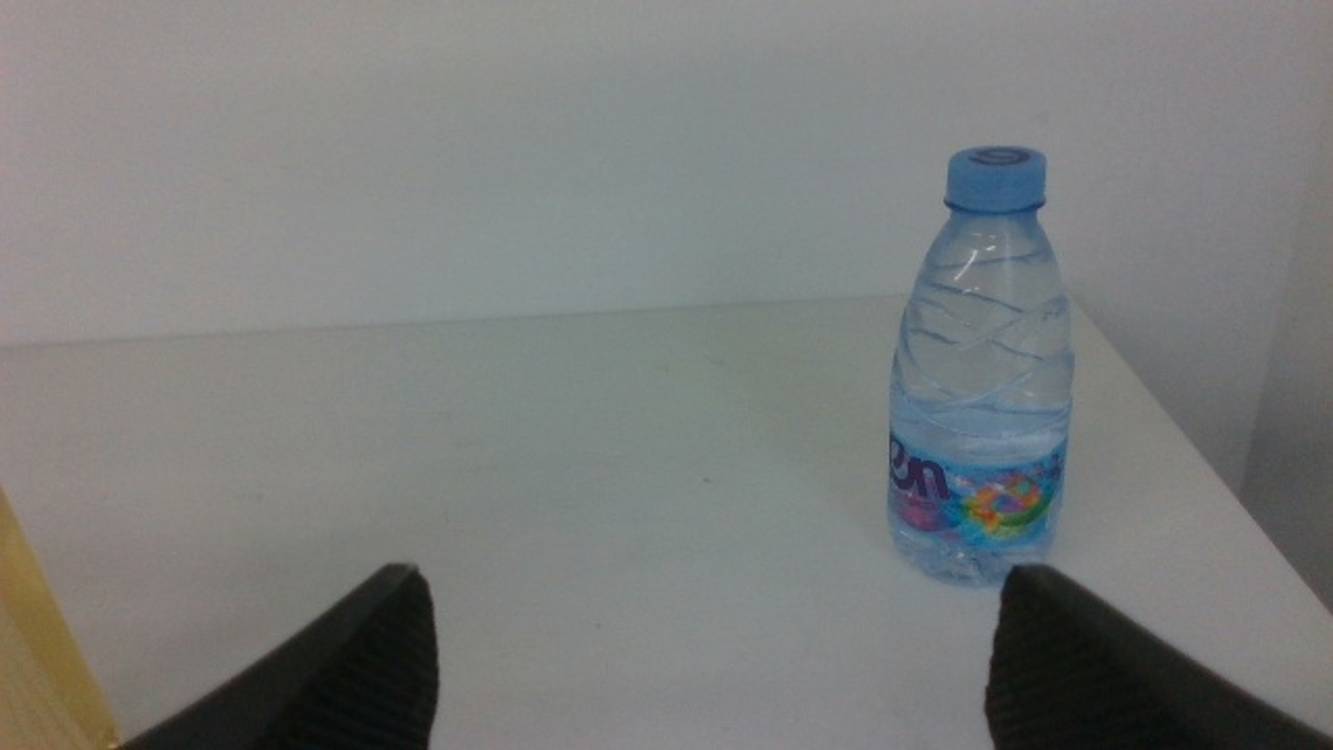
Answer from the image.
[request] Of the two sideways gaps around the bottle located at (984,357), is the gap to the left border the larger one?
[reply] Yes.
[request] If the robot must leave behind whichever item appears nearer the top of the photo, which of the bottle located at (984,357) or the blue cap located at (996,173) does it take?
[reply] The bottle.
